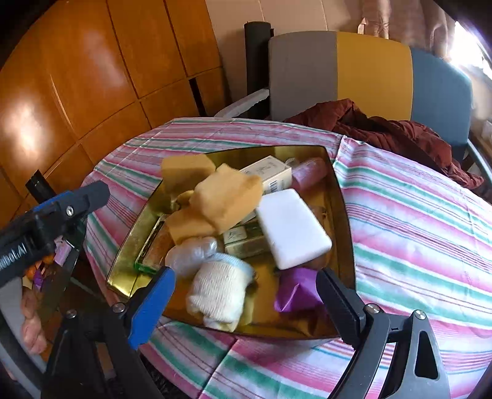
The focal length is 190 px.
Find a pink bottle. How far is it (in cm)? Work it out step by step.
Pixel: (309, 172)
Edge pixels: (300, 163), (312, 186)
Size in the image = sqrt((312 - 300)^2 + (186 - 163)^2) = 26 px
Physical size ≈ 3.9 cm
Distance from the camera = focal length * physical size / size in the image = 190 * 3.9 / 26 = 28.5 cm
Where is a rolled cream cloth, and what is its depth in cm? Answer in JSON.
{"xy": [220, 290], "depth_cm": 15.6}
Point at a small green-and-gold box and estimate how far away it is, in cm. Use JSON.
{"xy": [243, 241], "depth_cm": 20.6}
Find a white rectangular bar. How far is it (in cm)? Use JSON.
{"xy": [292, 228], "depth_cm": 18.2}
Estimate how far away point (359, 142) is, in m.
0.369
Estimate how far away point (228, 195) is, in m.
0.185
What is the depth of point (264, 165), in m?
0.265
